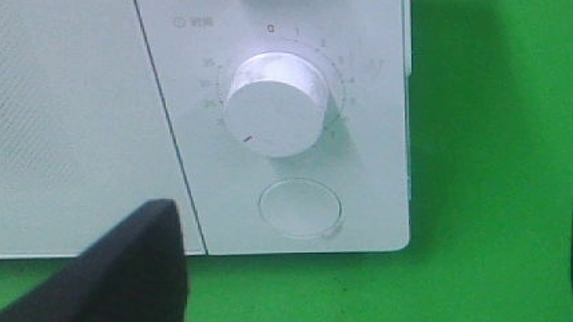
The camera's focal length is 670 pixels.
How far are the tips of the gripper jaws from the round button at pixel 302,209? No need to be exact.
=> 7 in
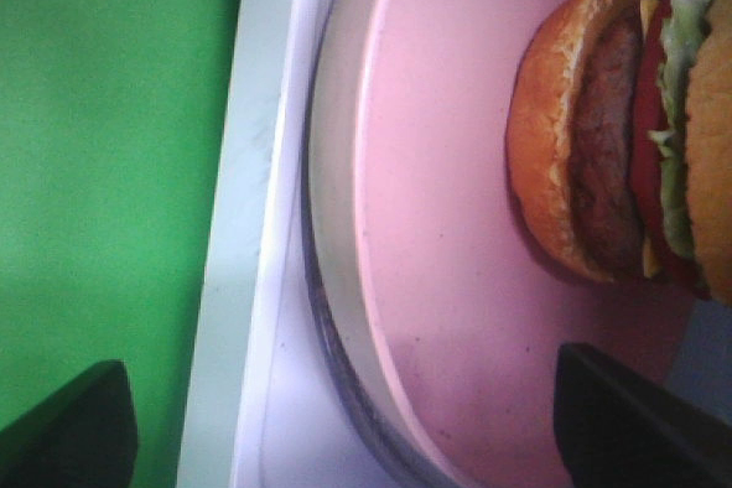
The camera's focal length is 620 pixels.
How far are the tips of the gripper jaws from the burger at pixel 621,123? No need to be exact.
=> 4 in
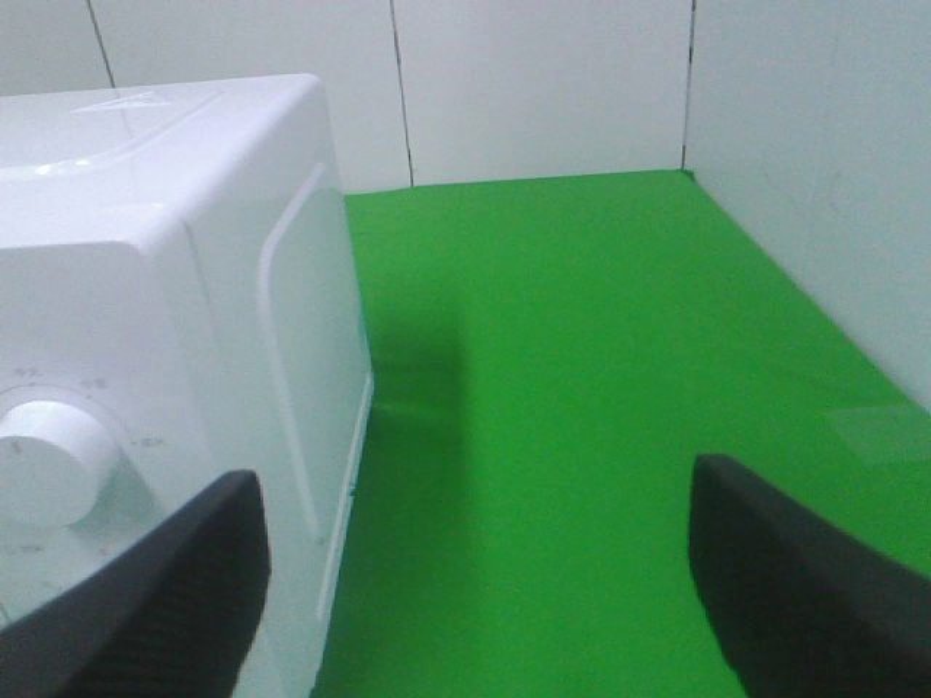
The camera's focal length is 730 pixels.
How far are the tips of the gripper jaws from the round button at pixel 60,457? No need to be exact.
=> 6 in
